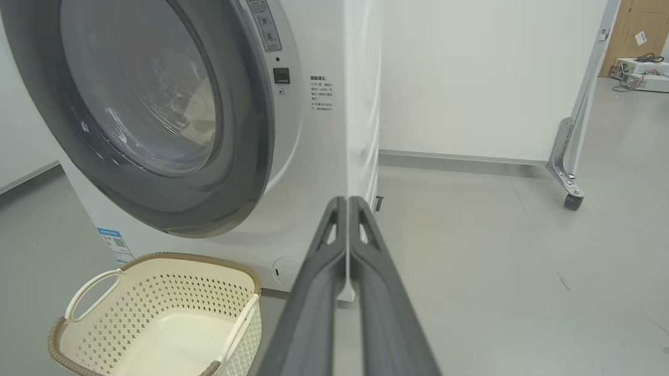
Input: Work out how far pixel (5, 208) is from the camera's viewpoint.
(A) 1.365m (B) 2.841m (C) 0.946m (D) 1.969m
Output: (C)
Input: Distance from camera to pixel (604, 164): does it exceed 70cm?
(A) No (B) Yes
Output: (B)
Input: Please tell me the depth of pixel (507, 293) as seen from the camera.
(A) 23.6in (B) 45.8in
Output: (A)
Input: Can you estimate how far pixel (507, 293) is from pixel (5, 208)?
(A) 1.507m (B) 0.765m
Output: (A)
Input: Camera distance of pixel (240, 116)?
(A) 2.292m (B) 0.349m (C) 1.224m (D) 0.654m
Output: (B)
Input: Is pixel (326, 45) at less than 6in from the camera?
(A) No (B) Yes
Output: (A)
